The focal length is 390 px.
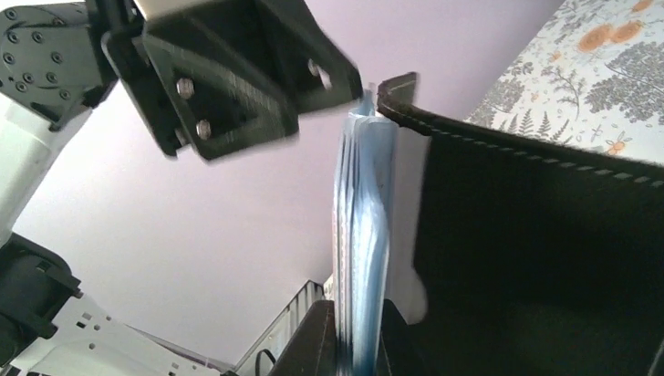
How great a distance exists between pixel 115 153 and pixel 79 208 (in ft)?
0.408

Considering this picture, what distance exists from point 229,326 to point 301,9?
765 mm

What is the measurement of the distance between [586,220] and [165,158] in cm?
66.4

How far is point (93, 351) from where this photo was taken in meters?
0.390

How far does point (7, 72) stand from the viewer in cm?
24.9

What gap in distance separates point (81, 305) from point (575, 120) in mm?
552

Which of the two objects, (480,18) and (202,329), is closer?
(480,18)

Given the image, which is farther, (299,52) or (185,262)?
(185,262)

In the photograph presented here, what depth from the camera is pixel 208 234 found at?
0.719m

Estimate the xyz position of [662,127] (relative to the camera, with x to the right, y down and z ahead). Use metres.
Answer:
(0.293, -0.054, 0.330)

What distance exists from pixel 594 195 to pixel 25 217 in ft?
2.710

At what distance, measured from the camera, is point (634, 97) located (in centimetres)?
37.0

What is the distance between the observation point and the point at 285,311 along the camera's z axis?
800 mm

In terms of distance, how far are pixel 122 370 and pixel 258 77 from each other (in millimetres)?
386

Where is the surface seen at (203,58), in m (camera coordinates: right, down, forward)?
(-0.049, -0.049, 0.151)

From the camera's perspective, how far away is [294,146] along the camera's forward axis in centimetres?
66.0

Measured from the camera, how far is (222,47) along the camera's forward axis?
6.12 inches

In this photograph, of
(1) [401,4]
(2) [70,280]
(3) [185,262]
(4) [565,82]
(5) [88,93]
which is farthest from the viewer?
(3) [185,262]

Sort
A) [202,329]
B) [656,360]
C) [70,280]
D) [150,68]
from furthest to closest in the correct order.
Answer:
[202,329] → [70,280] → [150,68] → [656,360]

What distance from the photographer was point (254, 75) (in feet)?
0.474

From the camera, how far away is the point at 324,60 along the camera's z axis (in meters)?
0.158

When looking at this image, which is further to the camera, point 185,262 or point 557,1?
point 185,262

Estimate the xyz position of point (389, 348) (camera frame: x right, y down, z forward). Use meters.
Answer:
(0.010, 0.028, 0.067)
